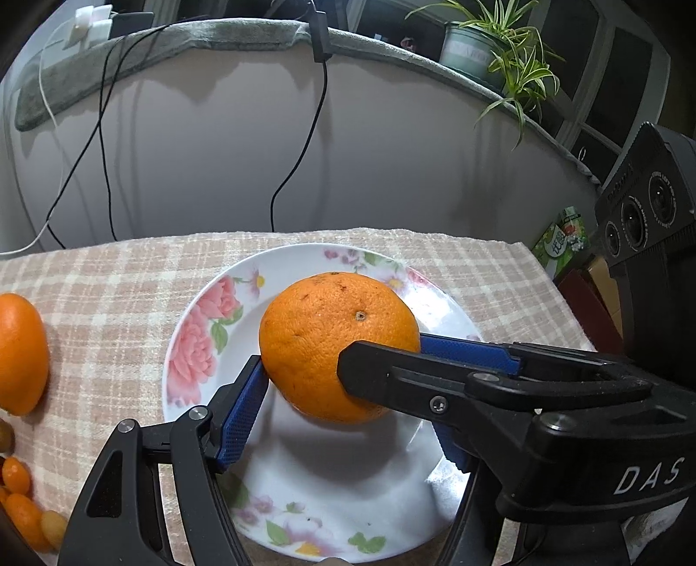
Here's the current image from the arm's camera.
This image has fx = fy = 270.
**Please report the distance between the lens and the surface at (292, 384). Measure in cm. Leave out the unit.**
9.7

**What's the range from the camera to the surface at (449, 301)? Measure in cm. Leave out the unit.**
16.9

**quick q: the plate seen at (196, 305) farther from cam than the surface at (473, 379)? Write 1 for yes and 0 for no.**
1

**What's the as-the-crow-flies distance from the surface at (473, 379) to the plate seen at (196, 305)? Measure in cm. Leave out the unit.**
12.5

